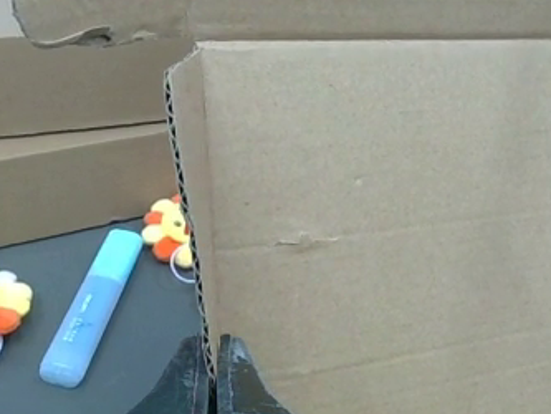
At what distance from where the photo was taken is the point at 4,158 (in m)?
0.377

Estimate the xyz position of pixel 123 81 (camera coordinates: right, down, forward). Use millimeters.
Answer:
(-96, -78, 406)

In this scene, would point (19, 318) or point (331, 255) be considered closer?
point (331, 255)

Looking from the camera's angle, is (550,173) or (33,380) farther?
(33,380)

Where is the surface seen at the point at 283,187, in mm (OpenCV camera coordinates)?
(2, -5, 174)

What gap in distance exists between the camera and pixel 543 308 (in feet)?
0.698

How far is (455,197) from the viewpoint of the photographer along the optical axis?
0.196m

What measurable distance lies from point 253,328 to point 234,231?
2.7cm

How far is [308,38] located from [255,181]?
3.9 cm

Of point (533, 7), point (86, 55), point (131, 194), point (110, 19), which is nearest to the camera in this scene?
point (110, 19)

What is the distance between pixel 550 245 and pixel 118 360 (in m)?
0.229

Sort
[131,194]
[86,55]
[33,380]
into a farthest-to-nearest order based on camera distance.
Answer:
[131,194] → [86,55] → [33,380]

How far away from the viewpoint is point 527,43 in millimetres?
201

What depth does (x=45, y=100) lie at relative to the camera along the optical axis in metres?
0.388

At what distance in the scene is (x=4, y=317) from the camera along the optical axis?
1.084ft

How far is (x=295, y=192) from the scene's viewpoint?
175 millimetres

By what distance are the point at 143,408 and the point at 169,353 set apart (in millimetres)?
264

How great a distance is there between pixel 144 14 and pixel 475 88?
0.099 meters

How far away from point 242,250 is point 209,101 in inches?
1.54

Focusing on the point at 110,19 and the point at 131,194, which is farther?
the point at 131,194

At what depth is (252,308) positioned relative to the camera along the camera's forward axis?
0.173 metres

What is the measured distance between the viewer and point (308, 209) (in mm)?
177

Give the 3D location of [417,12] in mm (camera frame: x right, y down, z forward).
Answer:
(38, -52, 183)
